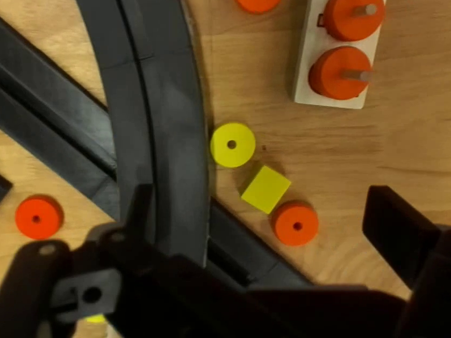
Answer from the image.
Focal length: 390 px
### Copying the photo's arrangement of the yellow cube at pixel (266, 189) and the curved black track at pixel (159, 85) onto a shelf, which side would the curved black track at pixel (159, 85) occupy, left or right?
Left

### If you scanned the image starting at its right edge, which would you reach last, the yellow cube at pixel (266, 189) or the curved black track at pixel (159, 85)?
The curved black track

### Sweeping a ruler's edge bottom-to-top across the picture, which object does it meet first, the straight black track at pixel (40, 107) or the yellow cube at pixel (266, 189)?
The yellow cube

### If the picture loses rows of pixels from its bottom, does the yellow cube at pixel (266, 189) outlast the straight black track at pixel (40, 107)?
No

